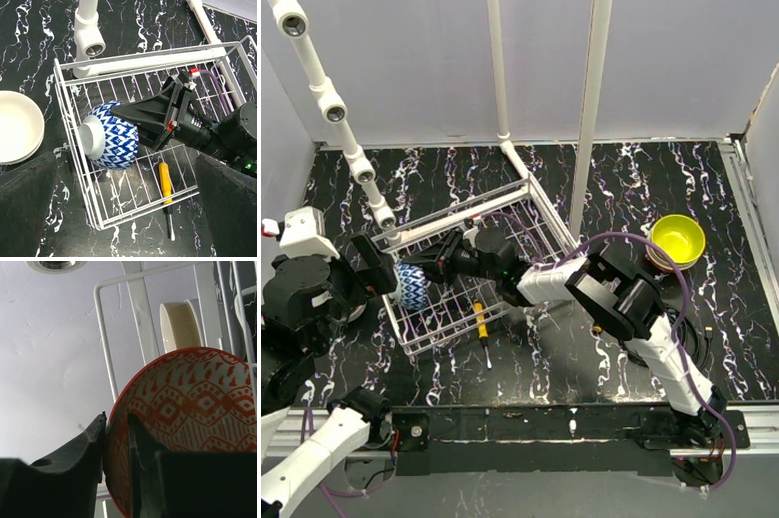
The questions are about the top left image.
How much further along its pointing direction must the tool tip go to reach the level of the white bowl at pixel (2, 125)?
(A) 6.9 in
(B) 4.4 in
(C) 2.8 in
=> A
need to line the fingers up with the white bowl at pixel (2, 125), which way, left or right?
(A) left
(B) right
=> A
